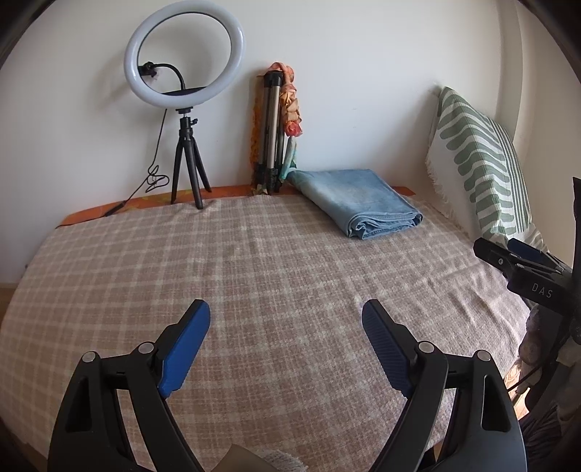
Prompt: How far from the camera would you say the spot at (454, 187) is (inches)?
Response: Depth: 20.1 in.

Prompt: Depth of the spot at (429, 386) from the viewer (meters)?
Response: 0.048 m, roughly.

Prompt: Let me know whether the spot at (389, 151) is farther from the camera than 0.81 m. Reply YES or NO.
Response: NO

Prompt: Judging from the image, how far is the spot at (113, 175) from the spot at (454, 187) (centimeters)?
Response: The distance is about 93.0 cm.

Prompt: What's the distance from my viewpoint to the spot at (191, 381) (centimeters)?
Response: About 18.6 cm from the camera.

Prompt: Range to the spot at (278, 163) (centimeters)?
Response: I'd say 47.9 cm.

